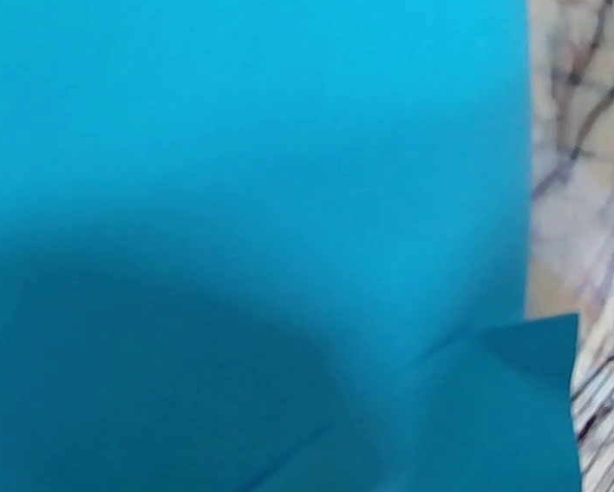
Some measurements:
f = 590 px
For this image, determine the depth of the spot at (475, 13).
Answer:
about 8.1 cm
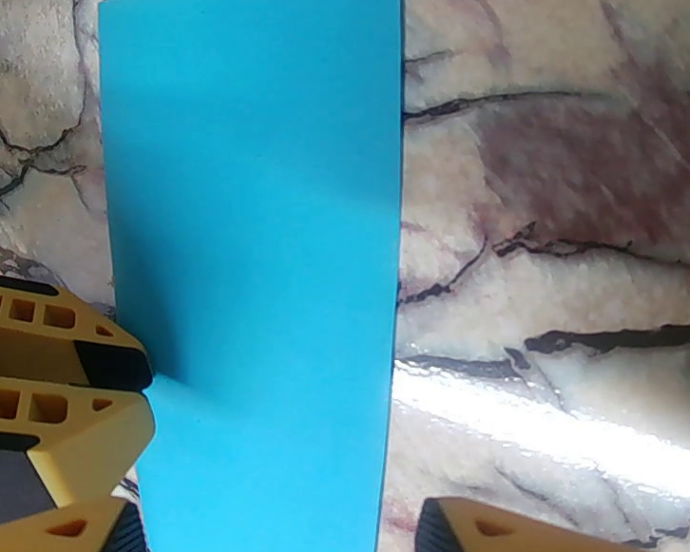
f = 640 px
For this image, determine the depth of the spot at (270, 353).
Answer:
about 16.2 cm
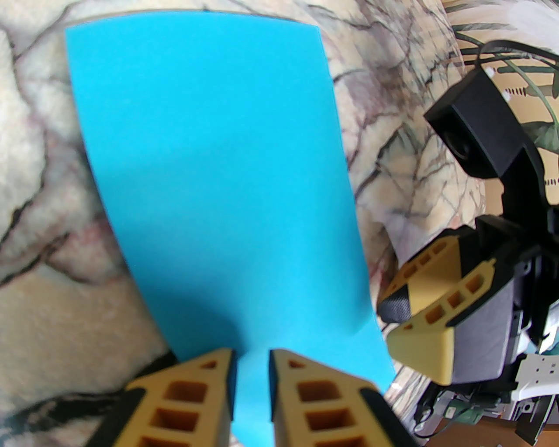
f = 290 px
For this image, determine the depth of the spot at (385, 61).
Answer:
about 15.2 cm
